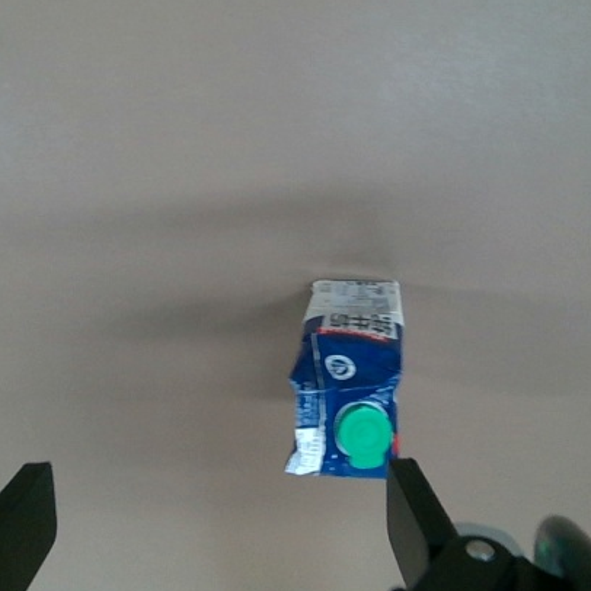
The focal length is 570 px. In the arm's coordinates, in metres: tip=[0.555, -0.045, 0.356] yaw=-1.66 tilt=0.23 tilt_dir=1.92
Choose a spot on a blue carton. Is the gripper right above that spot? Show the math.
Blue carton: at (347, 370)
Spot straight below the gripper: (327, 246)
Gap right in the picture ≈ 0.028 m
Gap up in the picture ≈ -0.043 m
Picture right, in the arm's axes = (cos(yaw), sin(yaw)) = (cos(-1.66), sin(-1.66)) = (-0.089, -0.996)
Picture up, in the arm's axes = (-sin(yaw), cos(yaw)) = (0.996, -0.089)
Move = gap right × picture right + gap up × picture up = 0.028 × (-0.089, -0.996) + (-0.043) × (0.996, -0.089) = (-0.045, -0.024) m
Goal = tip + move = (0.555, -0.045) + (-0.045, -0.024) = (0.510, -0.069) m
Distance to move = √((-0.045)² + (-0.024)²) = 0.051 m
Lined up (within 0.02 m)? 0.051 ≥ 0.02, so no
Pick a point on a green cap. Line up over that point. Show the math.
Green cap: at (363, 425)
Spot straight below the gripper: (327, 246)
Gap right in the picture ≈ 0.039 m
Gap up in the picture ≈ -0.069 m
Picture right, in the arm's axes = (cos(yaw), sin(yaw)) = (cos(-1.66), sin(-1.66)) = (-0.089, -0.996)
Picture up, in the arm's axes = (-sin(yaw), cos(yaw)) = (0.996, -0.089)
Move = gap right × picture right + gap up × picture up = 0.039 × (-0.089, -0.996) + (-0.069) × (0.996, -0.089) = (-0.072, -0.033) m
Goal = tip + move = (0.555, -0.045) + (-0.072, -0.033) = (0.483, -0.078) m
Distance to move = √((-0.072)² + (-0.033)²) = 0.079 m
Lined up to begin with (within 0.02 m)? 0.079 ≥ 0.02, so no
